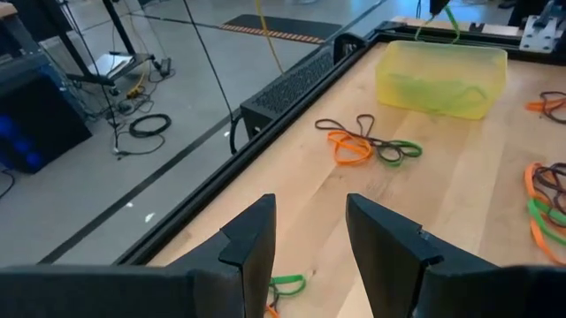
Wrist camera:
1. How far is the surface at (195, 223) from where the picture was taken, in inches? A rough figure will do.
14 inches.
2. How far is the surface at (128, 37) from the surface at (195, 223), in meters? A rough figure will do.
3.23 meters.
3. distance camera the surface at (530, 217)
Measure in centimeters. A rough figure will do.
32 centimeters.
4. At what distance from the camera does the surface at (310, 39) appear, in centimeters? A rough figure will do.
286 centimeters.
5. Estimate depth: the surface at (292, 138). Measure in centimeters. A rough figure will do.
46 centimeters.
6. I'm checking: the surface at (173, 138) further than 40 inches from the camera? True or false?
True.
